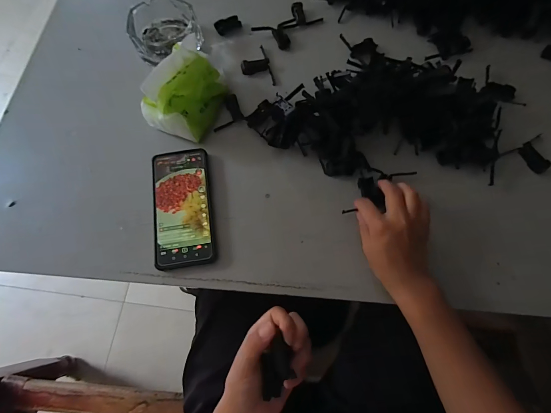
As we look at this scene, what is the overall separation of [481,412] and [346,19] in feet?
2.01

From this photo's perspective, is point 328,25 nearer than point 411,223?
No

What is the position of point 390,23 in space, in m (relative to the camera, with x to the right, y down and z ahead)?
(0.210, -0.336, 0.530)

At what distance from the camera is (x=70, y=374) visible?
0.82 metres

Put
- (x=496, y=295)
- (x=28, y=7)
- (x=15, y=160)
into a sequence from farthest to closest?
(x=28, y=7) → (x=15, y=160) → (x=496, y=295)

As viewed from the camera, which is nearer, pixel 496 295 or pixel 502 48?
pixel 496 295

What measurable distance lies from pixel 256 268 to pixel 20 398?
1.929ft

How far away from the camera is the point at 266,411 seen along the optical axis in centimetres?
29.2

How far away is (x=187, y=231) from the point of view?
0.39m

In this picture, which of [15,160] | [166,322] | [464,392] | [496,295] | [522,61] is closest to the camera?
[464,392]

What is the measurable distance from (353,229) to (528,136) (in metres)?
0.33

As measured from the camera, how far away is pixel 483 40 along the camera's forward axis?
1.679ft

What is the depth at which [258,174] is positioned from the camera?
430 millimetres

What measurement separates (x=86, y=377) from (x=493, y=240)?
41.76 inches

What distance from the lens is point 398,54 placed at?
1.646 ft

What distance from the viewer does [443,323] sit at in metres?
0.32

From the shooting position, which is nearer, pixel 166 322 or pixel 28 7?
pixel 166 322

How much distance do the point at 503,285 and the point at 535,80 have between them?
1.177 ft

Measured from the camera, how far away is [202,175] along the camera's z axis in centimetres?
41.8

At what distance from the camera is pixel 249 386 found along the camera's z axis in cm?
28.5

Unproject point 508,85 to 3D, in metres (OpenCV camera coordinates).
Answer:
(0.391, -0.203, 0.484)

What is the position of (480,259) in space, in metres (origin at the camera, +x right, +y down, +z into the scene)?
(0.284, 0.073, 0.399)

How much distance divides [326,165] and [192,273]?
0.793 ft
